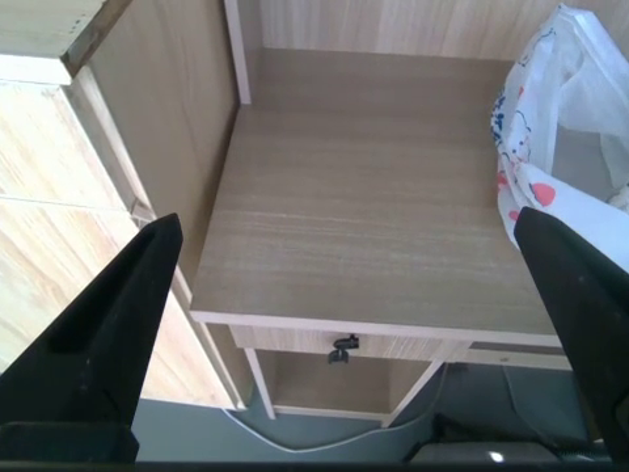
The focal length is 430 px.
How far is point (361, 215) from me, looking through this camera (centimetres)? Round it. 51 cm
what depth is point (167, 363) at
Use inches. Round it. 29 in
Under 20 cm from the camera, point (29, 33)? no
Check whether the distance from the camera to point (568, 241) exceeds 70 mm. yes
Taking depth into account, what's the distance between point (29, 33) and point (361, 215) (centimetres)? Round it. 35 cm
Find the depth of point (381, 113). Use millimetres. 619 mm
